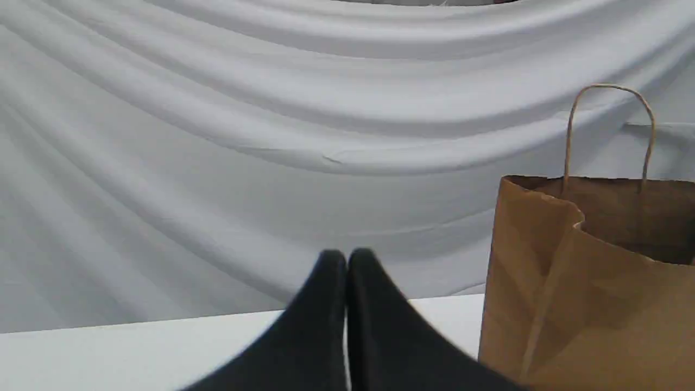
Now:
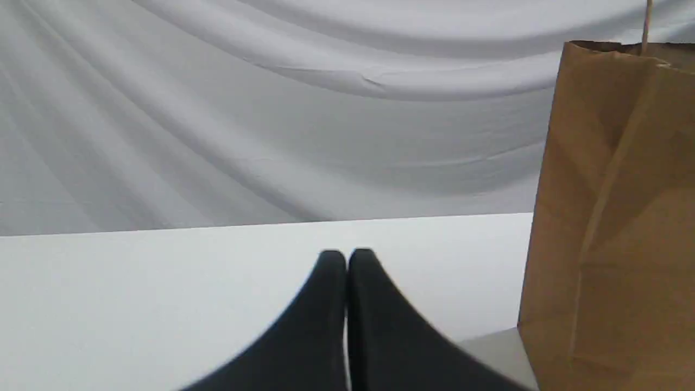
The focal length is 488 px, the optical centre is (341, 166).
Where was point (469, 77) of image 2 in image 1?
[421, 153]
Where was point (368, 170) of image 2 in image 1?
[329, 241]
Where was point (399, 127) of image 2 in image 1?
[357, 200]
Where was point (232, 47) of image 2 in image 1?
[195, 128]
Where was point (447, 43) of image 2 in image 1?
[400, 123]
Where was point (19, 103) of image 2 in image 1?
out of view
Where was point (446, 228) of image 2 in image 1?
hidden
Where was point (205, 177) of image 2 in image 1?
[165, 253]
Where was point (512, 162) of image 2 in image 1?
[463, 229]
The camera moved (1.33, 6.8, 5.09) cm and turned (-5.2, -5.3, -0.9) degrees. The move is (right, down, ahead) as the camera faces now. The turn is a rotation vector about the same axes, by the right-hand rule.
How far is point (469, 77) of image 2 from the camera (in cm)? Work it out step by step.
In image 1: (421, 153)
Lens distortion: small
Corrected for the turn = (421, 153) rotated by (5.2, 5.3, 0.9) degrees = (469, 109)
Shift in y = 109 - 77 = 32 px
Pixels from centre = 109 - 166 = -57 px
Depth = (focal length × move down - pixels from centre × move ahead) / shift = (488 × 6.8 - (-57) × 5.09) / 32 = (3318.4 - (-290.13)) / 32 = 3608.53 / 32 = 112.8 cm
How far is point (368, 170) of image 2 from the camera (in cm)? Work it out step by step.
In image 1: (329, 241)
Lens distortion: small
Corrected for the turn = (329, 241) rotated by (5.2, 5.3, 0.9) degrees = (373, 196)
Shift in y = 196 - 170 = 26 px
Pixels from centre = 196 - 166 = 30 px
Depth = (focal length × move down - pixels from centre × move ahead) / shift = (488 × 6.8 - 30 × 5.09) / 26 = (3318.4 - 152.7) / 26 = 3165.7 / 26 = 121.8 cm
